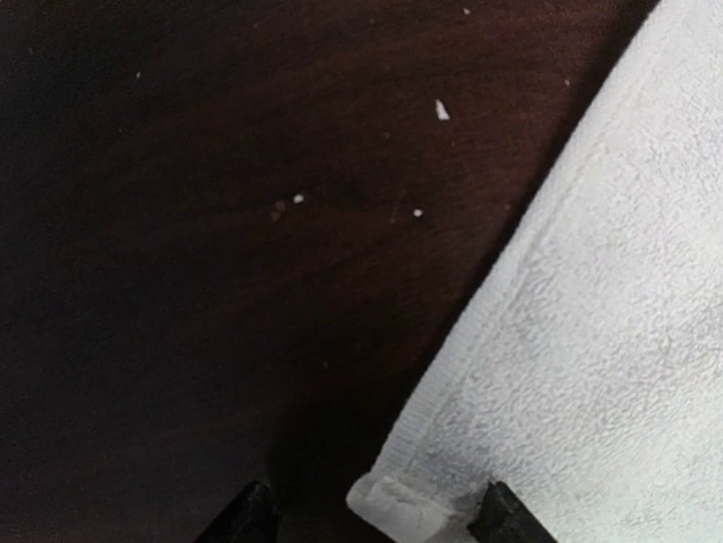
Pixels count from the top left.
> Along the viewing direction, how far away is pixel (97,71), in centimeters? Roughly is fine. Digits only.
9
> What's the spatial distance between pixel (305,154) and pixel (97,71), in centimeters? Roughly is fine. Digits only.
6
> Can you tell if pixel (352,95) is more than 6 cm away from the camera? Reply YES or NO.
YES
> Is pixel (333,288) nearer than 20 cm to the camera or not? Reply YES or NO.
YES
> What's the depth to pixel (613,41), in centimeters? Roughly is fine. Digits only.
8
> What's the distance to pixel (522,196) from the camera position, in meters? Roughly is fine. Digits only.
0.08
